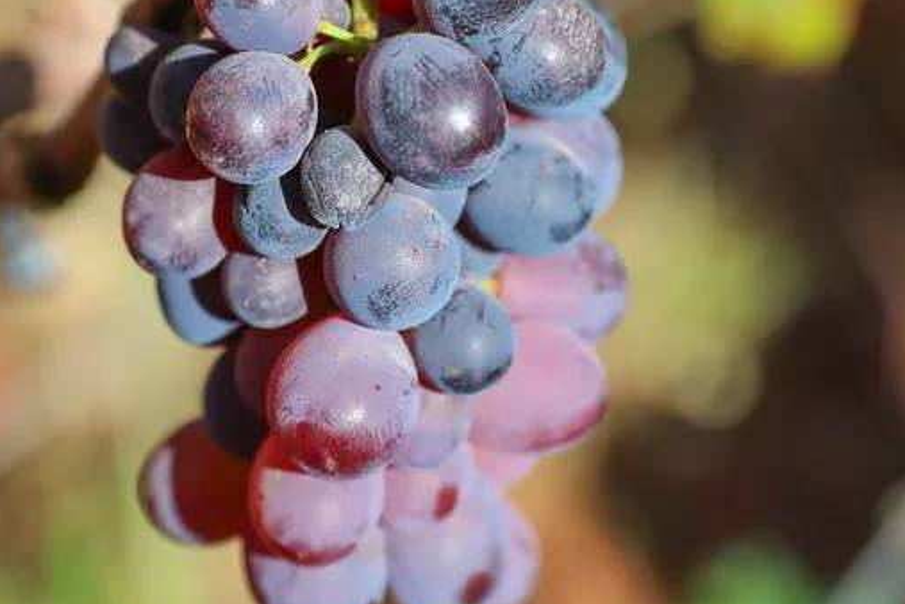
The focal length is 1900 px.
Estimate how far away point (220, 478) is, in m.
0.247
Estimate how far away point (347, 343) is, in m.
0.209
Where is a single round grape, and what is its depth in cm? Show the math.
Location: (343, 399)
Edge pixels: (323, 474), (361, 327)
Span in the image = sqrt((361 - 323)^2 + (474 - 327)^2) = 152 px
Real span ≈ 1.6 cm
Distance from the camera = focal length * real span / span in the image = 1900 * 1.6 / 152 = 20.0 cm
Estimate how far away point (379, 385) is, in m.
0.207
